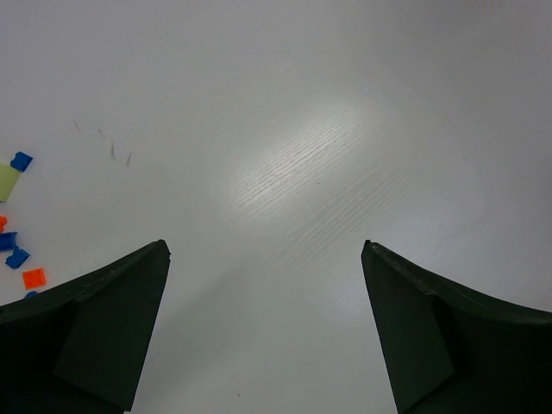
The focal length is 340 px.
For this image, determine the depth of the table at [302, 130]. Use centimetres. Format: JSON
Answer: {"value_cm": 36.9}
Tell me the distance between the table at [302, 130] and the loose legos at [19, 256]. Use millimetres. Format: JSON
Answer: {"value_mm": 298}
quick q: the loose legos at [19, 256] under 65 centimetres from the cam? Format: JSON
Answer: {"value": true}
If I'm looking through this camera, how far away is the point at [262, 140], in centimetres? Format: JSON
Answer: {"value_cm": 36.0}
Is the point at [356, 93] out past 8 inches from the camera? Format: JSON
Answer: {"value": true}
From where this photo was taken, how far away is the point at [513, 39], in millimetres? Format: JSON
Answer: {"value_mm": 437}
